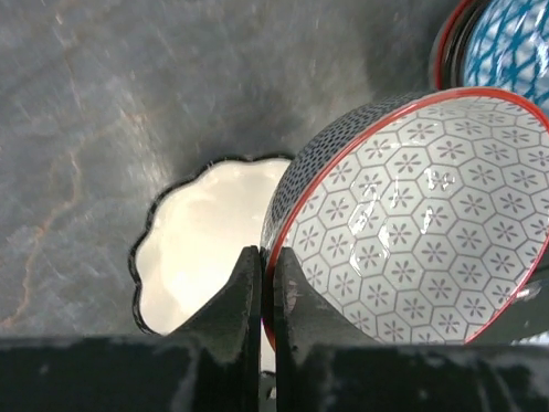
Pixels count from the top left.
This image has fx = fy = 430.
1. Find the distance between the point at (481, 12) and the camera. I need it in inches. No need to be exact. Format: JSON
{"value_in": 9}
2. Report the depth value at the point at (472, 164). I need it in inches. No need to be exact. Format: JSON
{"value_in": 6}
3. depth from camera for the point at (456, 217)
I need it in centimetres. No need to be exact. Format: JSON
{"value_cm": 17}
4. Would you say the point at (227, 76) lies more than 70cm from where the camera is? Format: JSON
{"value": false}
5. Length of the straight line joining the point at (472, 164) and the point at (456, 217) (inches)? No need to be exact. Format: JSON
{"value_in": 1}
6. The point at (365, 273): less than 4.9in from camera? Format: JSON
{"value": false}
